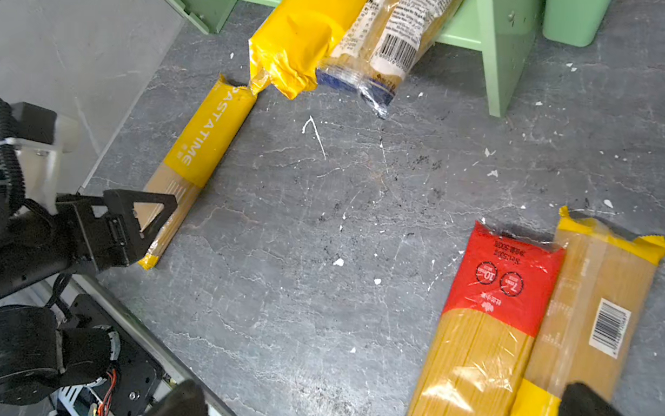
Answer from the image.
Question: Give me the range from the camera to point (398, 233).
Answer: Roughly 40.5 cm.

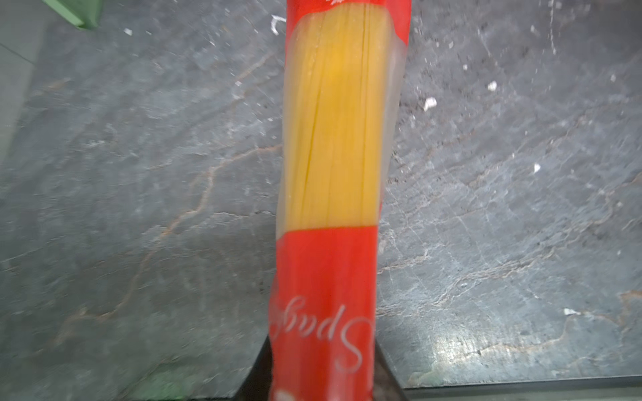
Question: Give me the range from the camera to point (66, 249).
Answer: Roughly 21.7 cm.

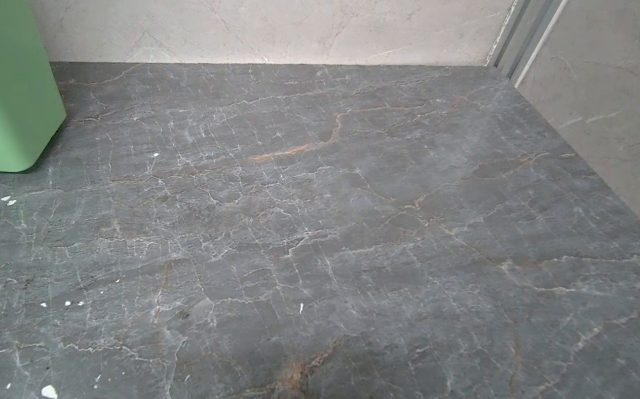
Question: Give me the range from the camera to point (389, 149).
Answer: Roughly 30.7 cm.

